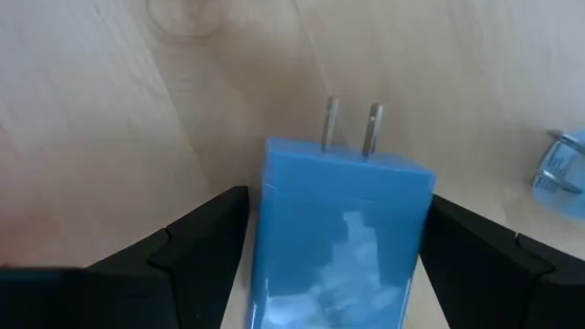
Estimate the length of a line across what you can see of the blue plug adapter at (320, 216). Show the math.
True size ≈ 4.5 cm
Endpoints: (260, 210), (425, 228)
Apparent size = √((425 - 260)² + (228 - 210)²) = 166 px
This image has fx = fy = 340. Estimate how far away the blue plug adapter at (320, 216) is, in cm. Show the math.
Depth = focal length × true size / apparent size = 340 × 4.5 / 166 = 9.2 cm
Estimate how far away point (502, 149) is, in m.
0.121
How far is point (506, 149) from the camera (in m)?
0.121
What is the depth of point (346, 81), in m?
0.110
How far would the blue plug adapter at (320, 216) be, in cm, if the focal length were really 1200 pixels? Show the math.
Depth = focal length × true size / apparent size = 1200 × 4.5 / 166 = 32.5 cm
